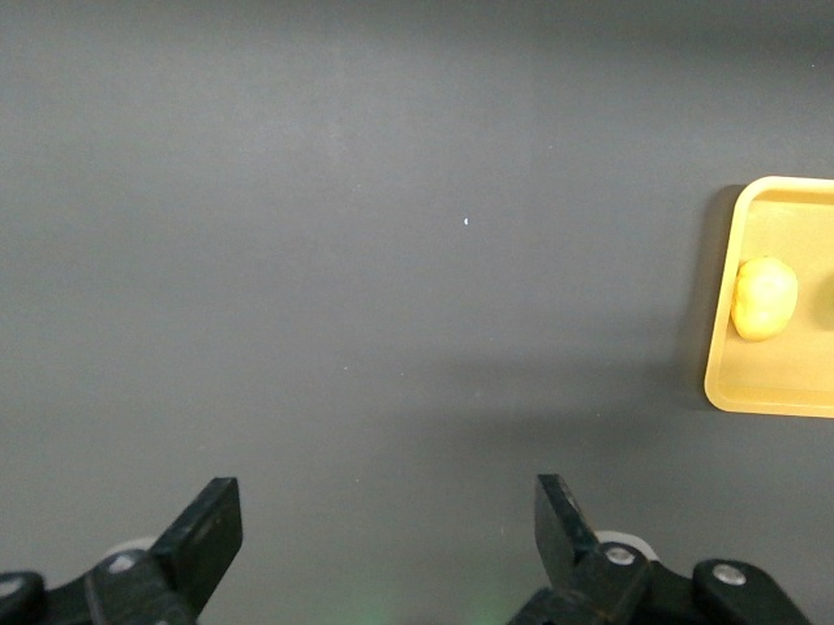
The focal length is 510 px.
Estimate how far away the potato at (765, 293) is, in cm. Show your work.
True size ≈ 8.8 cm
Opposite edges: (758, 340), (771, 259)
Apparent size = sqrt((771 - 758)^2 + (340 - 259)^2) = 82 px
Distance from the camera = focal length * true size / apparent size = 510 * 8.8 / 82 = 54.7 cm
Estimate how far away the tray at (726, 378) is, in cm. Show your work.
True size ≈ 26.5 cm
Opposite edges: (768, 177), (768, 413)
Apparent size = 413 - 177 = 236 px
Distance from the camera = focal length * true size / apparent size = 510 * 26.5 / 236 = 57.3 cm
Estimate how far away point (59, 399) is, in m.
0.614
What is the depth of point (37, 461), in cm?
63.0
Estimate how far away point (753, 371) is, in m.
0.592
